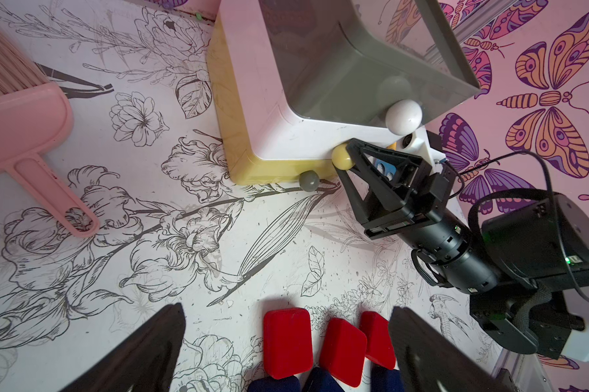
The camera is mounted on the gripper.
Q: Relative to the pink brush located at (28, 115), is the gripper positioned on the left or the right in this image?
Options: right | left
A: right
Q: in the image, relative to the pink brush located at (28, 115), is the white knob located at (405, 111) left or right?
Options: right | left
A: right
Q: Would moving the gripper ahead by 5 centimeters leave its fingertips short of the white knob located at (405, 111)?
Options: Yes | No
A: Yes
